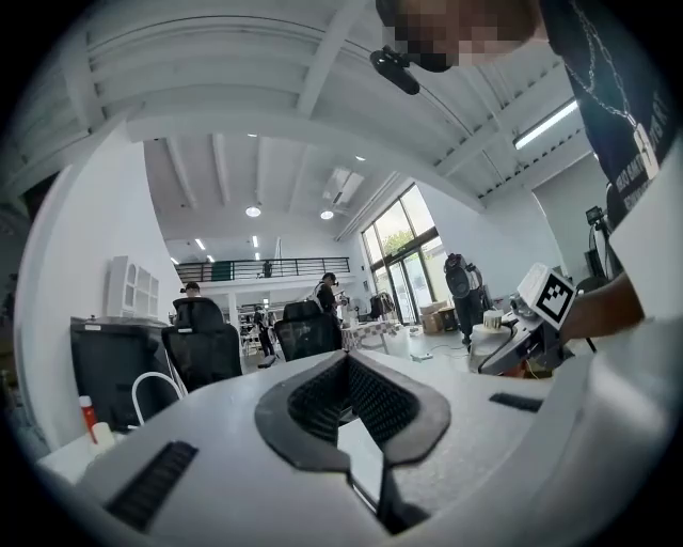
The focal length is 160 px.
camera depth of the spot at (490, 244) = 2.8 meters.
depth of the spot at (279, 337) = 1.3 meters.
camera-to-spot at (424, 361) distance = 2.2 meters.
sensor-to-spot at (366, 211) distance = 6.3 meters.
